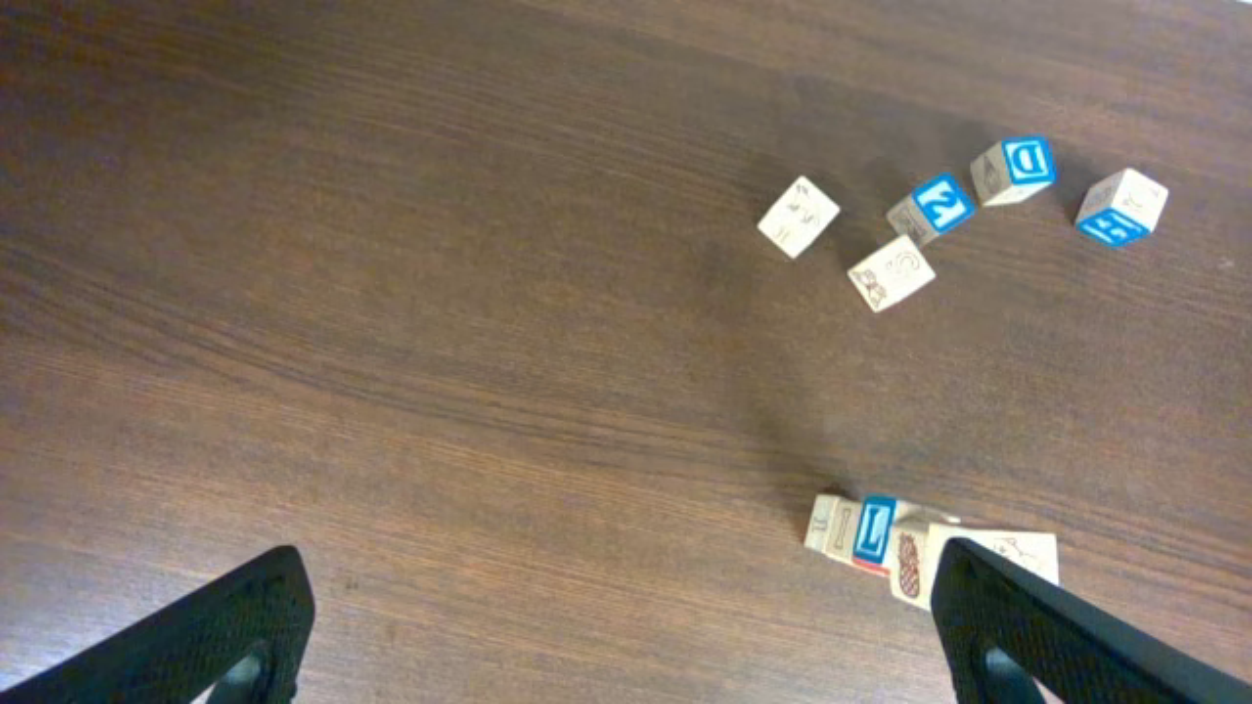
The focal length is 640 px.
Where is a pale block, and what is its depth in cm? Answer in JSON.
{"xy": [803, 214], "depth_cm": 36.5}
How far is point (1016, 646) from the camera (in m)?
0.077
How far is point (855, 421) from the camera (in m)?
0.377
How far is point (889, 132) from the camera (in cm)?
41.5
